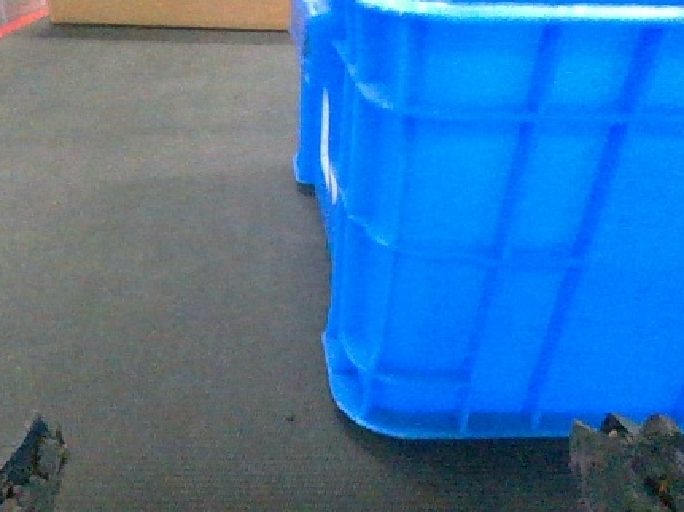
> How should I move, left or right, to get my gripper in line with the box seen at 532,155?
Right for the box seen at 532,155.
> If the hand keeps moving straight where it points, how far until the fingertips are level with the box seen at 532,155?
Close to 4.9 inches.
